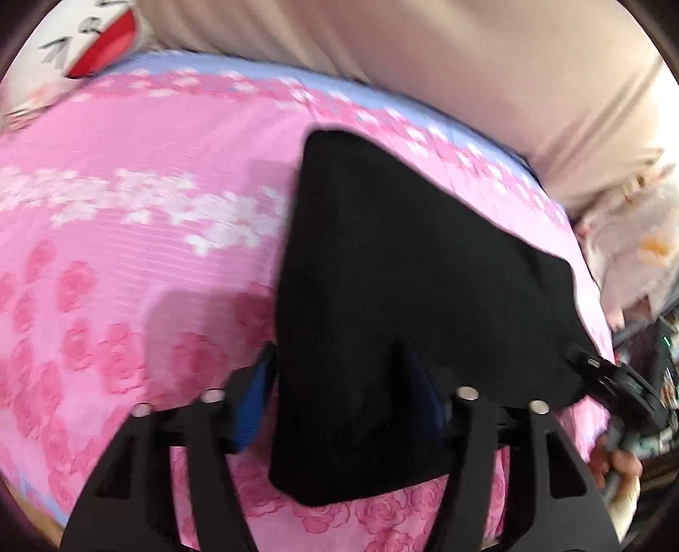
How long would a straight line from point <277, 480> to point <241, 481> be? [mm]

20 millimetres

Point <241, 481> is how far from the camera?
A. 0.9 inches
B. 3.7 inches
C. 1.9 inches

B

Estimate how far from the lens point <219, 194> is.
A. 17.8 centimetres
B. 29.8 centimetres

A

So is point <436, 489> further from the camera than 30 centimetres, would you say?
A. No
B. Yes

A

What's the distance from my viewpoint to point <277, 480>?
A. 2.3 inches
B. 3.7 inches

B

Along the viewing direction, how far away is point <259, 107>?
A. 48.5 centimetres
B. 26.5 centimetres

B

